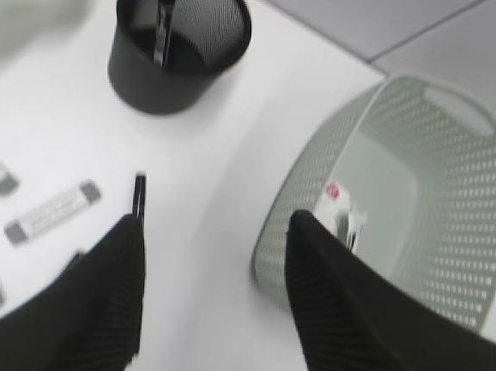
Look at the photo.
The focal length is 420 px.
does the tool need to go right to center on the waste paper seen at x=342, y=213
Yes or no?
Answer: yes
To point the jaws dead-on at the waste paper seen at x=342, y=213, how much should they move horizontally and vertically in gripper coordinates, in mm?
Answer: right: 106 mm; down: 117 mm
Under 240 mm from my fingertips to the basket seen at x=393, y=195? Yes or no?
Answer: no
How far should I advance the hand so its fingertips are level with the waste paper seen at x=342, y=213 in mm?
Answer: about 196 mm
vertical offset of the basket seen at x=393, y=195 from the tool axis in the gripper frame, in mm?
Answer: down: 122 mm
